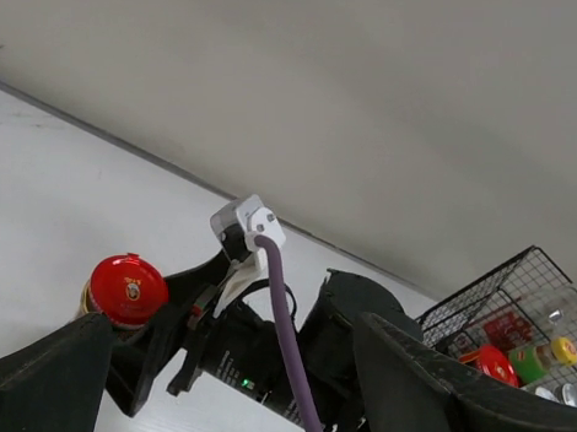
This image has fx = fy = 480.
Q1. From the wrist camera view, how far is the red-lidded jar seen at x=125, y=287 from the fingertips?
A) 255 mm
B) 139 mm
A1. A

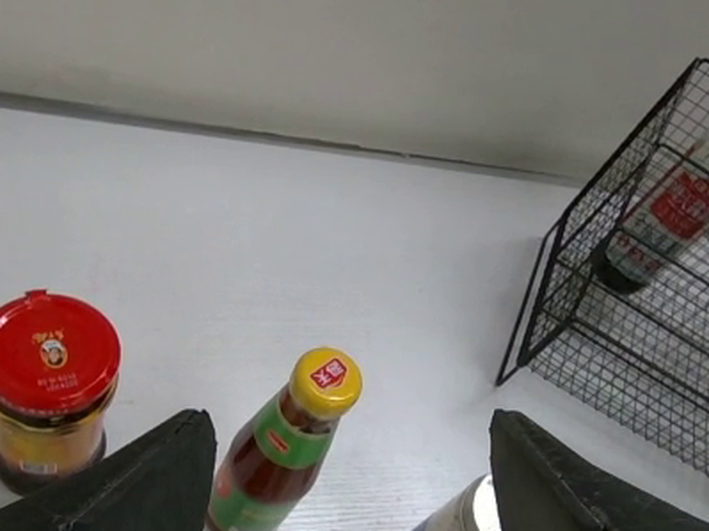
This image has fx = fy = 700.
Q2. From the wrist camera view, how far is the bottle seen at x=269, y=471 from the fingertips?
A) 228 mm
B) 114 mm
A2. A

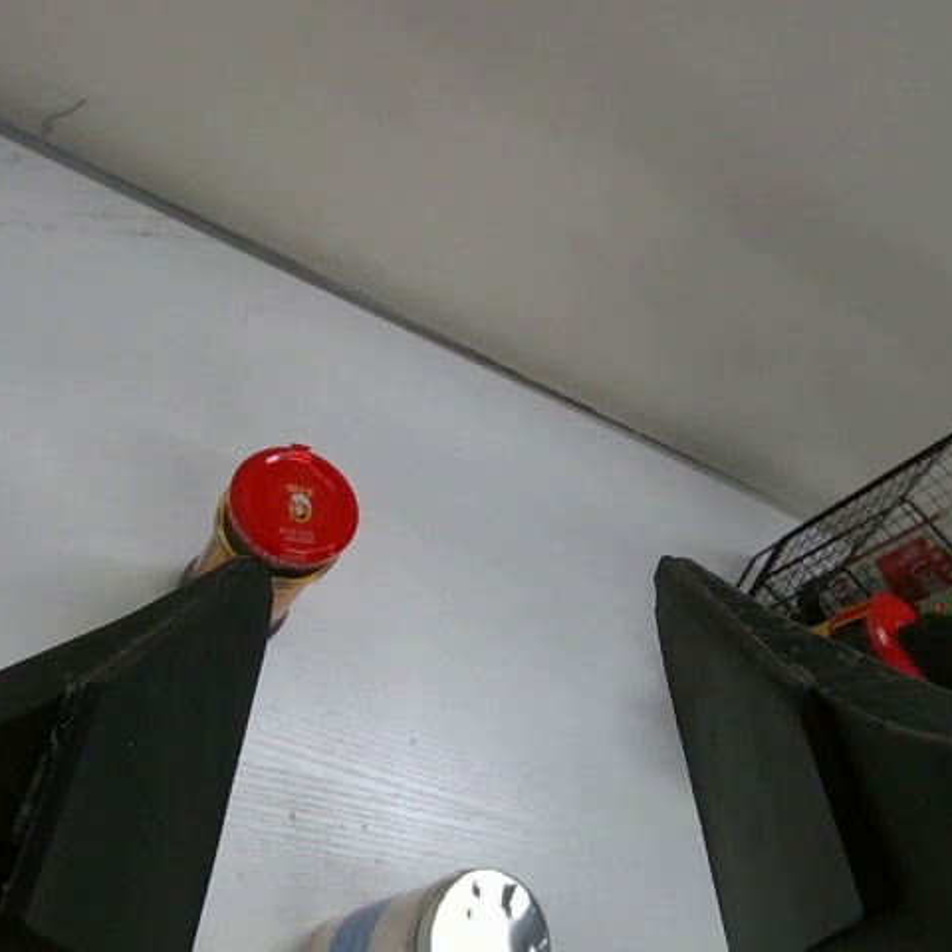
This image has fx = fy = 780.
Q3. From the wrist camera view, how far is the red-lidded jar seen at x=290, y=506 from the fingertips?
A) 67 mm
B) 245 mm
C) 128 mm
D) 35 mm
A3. B

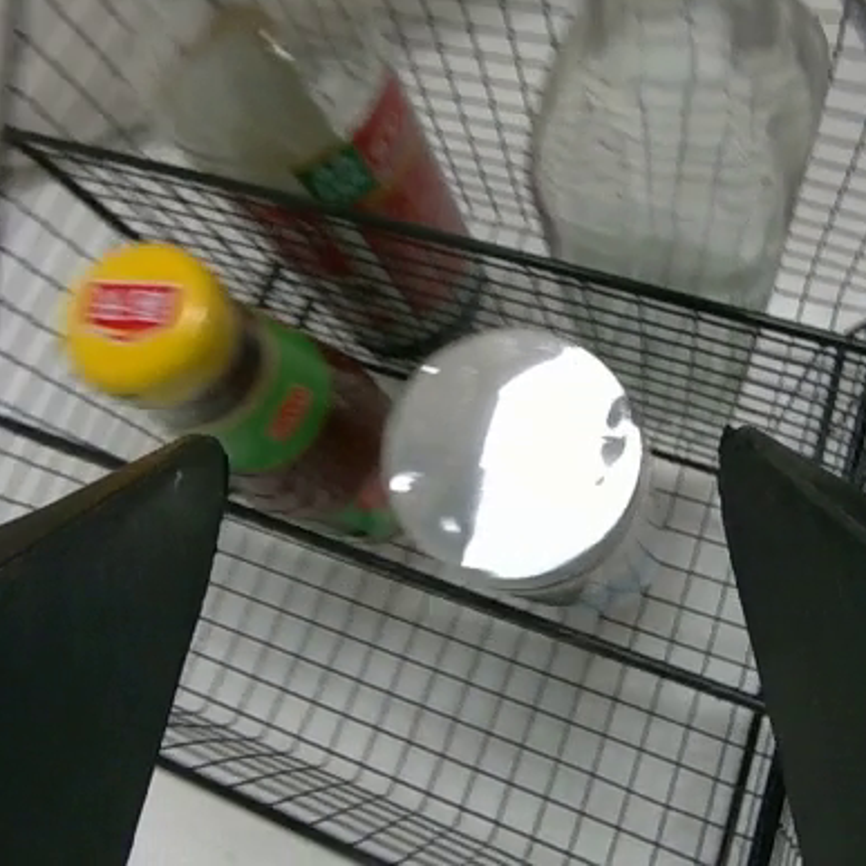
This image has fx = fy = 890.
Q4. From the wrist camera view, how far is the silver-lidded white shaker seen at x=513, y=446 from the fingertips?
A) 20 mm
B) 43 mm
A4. B

